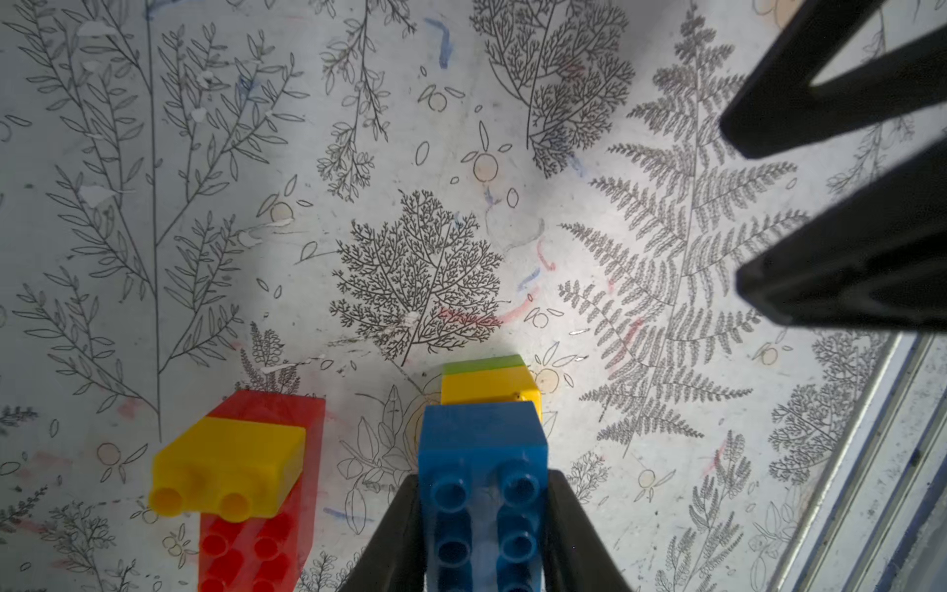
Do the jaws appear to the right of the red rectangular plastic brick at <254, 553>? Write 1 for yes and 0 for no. 1
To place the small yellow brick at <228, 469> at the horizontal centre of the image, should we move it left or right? right
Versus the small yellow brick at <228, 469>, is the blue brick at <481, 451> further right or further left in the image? right
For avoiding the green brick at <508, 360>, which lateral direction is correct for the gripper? left
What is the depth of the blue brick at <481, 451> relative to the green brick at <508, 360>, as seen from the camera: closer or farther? closer
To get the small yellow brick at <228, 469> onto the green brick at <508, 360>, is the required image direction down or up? up
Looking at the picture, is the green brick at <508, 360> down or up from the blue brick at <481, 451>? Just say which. up
